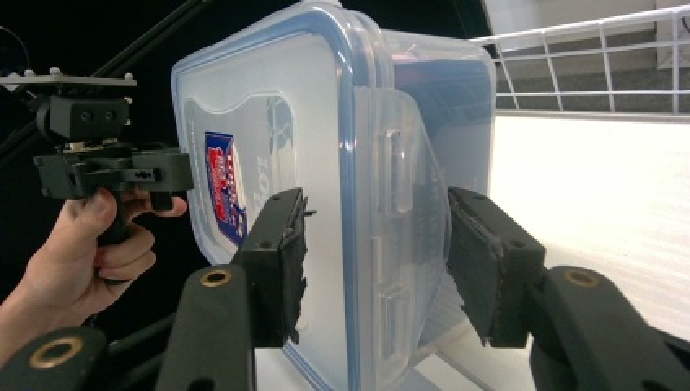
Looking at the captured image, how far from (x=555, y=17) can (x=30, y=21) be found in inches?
71.10

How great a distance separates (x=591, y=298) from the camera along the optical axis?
6.1 cm

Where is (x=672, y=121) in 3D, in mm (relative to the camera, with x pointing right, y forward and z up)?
(152, 163, 34)

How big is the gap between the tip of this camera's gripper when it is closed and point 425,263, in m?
0.02

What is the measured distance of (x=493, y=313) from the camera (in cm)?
7.7

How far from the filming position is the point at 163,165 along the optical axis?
22.4cm

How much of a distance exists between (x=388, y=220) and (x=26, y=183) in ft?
3.87

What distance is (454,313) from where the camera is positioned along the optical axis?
0.15 meters

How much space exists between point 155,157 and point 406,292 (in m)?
0.19

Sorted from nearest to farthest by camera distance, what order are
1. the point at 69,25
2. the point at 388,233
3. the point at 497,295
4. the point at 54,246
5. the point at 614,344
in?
1. the point at 614,344
2. the point at 497,295
3. the point at 388,233
4. the point at 54,246
5. the point at 69,25

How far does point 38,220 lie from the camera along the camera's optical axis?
957mm

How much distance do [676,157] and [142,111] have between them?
1.16 metres

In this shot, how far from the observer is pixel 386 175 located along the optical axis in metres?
0.09

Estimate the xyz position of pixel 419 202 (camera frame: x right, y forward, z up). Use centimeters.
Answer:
(2.2, 10.3, -0.2)

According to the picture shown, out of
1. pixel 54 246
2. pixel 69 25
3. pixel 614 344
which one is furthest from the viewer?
pixel 69 25

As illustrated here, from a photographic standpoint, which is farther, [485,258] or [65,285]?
[65,285]

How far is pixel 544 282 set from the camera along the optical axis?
0.236 feet

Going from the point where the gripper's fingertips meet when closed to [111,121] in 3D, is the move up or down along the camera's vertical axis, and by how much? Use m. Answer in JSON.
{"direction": "up", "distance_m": 0.066}

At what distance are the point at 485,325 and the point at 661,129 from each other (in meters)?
0.16

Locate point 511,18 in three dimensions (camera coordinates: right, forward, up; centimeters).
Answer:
(76.8, 161.3, 80.9)

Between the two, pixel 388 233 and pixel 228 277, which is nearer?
pixel 228 277

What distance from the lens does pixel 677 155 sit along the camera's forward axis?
0.16 m

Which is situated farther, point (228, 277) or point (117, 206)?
point (117, 206)

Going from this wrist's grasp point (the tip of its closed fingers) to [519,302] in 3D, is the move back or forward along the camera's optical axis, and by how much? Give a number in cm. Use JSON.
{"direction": "back", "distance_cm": 3.7}

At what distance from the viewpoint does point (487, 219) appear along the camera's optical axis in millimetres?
85

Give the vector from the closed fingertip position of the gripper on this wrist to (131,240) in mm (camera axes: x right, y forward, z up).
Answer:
(-189, 184, -32)

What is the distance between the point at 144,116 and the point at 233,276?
1.15 m
